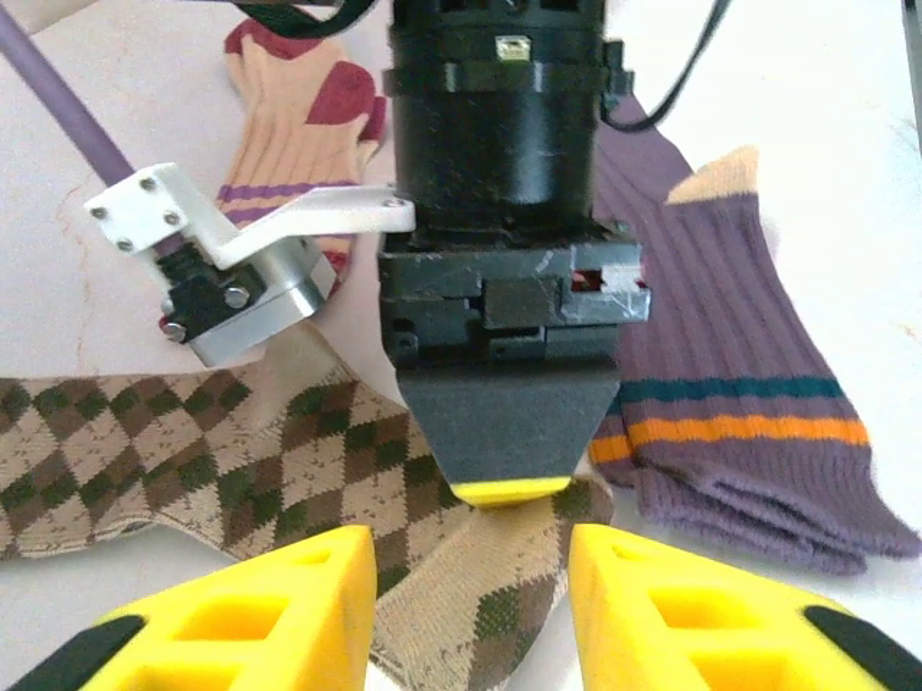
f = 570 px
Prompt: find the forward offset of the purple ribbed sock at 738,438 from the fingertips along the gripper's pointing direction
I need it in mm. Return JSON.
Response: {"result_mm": 100}

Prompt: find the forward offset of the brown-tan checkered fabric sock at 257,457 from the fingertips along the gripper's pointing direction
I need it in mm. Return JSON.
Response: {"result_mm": 109}

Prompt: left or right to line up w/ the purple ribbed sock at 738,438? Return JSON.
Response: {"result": "right"}

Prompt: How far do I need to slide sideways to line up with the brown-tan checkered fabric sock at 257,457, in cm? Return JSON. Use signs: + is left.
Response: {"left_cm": 8.2}

